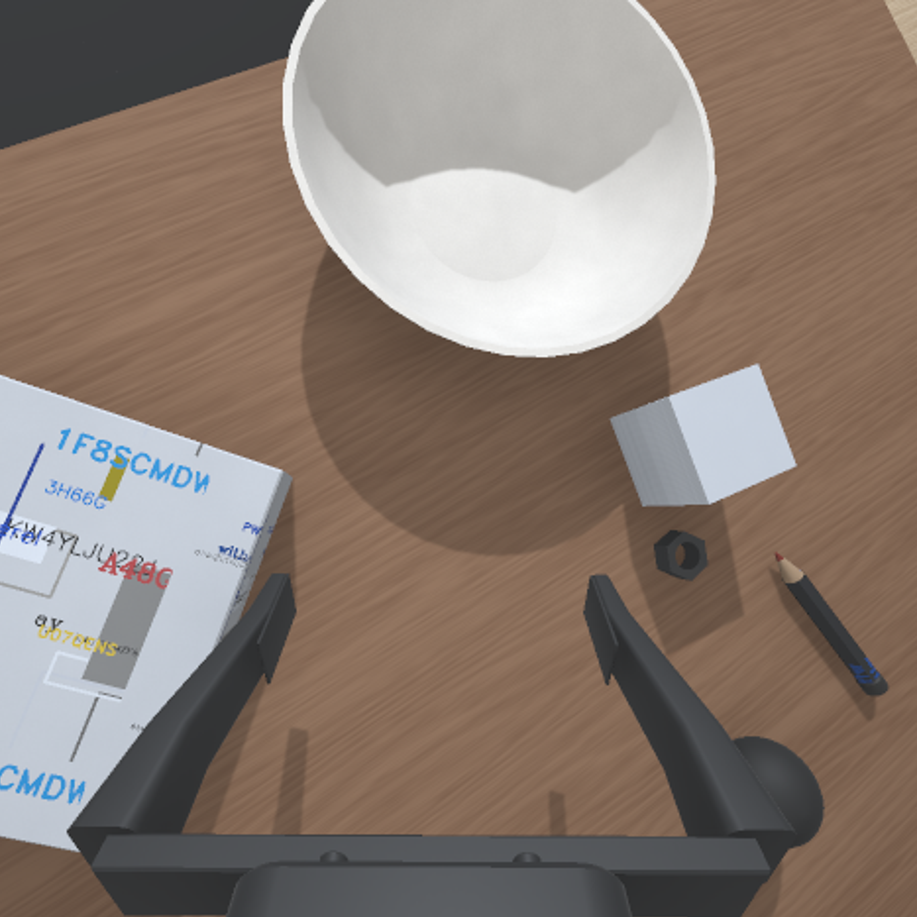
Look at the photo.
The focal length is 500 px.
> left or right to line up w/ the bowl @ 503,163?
right
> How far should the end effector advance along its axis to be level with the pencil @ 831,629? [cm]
4.8
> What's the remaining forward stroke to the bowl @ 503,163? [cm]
14.4
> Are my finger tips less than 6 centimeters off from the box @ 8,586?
No.
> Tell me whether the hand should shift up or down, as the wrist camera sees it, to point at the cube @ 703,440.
up
